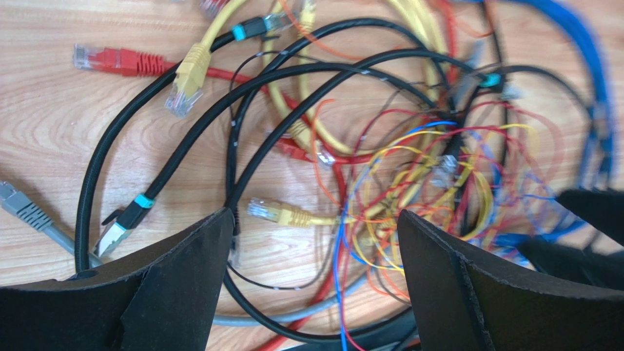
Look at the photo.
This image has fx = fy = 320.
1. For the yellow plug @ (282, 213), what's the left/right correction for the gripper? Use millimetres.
left by 23 millimetres
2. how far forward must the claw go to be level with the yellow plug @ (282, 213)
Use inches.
1.5 inches
